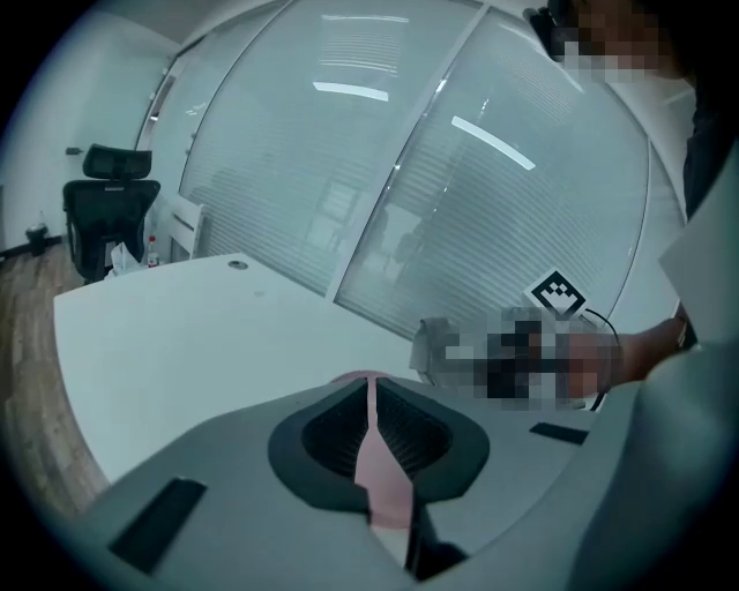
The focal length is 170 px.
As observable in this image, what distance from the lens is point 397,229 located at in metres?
0.476

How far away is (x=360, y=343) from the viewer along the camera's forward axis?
0.442m

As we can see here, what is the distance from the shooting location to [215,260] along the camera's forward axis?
0.441 m

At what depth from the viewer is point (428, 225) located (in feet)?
1.500

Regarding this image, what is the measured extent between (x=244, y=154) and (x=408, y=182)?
644 mm

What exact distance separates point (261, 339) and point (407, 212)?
1.560 ft

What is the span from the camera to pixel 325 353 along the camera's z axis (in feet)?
1.180

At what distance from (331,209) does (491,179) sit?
476mm

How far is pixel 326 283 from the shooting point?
0.560m

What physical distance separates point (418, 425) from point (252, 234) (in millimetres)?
740

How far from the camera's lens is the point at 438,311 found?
1.718 feet

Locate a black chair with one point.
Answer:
(109, 206)

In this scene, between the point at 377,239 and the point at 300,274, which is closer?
the point at 377,239

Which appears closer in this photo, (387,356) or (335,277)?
(387,356)

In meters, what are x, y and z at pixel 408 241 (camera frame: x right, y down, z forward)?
(0.108, -0.154, 0.481)

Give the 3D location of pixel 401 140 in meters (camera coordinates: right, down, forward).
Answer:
(0.087, -0.441, 0.394)

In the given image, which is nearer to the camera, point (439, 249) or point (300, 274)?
point (439, 249)

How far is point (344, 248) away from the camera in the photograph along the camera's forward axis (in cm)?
51.1
